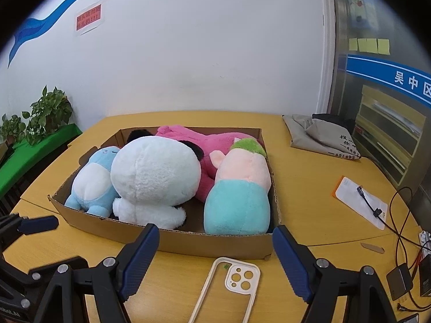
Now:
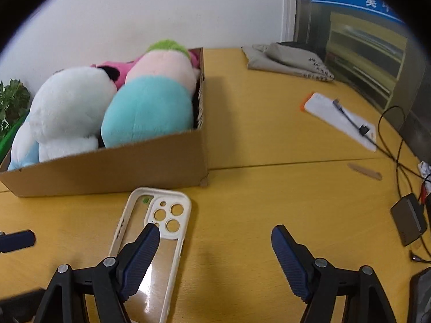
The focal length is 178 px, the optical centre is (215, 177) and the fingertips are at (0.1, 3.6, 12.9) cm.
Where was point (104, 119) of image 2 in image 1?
[209, 208]
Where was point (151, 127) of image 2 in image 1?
[252, 228]
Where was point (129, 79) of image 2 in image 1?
[226, 176]
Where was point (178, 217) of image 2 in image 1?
[249, 280]
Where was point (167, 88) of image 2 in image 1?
[261, 196]
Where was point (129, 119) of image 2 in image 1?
[241, 221]
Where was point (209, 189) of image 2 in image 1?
[269, 262]
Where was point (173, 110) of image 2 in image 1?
[265, 216]
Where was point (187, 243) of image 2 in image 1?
[256, 297]
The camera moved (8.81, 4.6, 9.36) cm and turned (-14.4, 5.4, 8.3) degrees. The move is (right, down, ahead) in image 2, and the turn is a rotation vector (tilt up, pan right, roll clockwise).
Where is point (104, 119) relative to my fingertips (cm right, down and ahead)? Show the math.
In image 1: (209, 208)
Lens distortion: too large to triangulate
Depth by eye ≈ 15.0 cm
Right of the camera ≈ -11.4 cm
Down from the camera ≈ -5.9 cm
Offset = (right, down, depth) - fingertips = (-11.4, -5.9, 15.0) - (0.1, 3.6, 12.9) = (-11.5, -9.5, 2.1) cm
Is that point where the fingertips would close? no
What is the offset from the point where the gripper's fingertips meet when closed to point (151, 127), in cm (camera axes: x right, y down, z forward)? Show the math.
In image 1: (252, 228)
Lens distortion: too large to triangulate
Depth by eye ≈ 14.3 cm
Right of the camera ≈ -5.6 cm
Down from the camera ≈ -4.3 cm
Offset = (right, down, depth) - fingertips = (-5.6, -4.3, 14.3) - (0.1, 3.6, 12.9) = (-5.7, -7.9, 1.4) cm
Is that point where the fingertips would close? no
